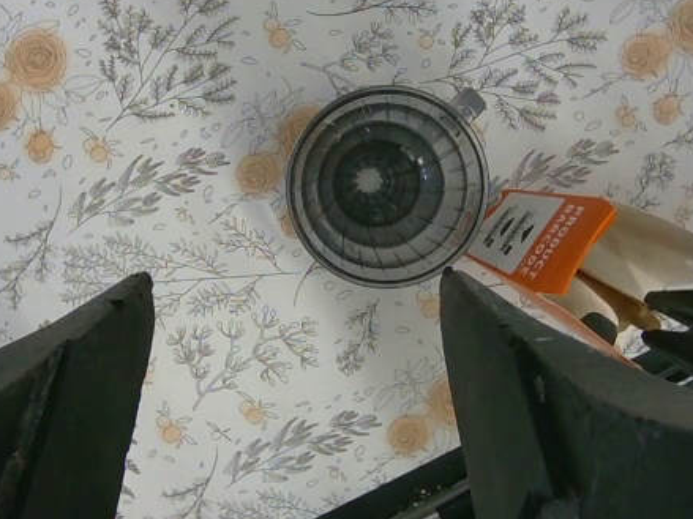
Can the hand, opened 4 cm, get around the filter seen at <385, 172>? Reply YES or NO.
NO.
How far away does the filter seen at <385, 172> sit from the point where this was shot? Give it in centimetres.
39.4
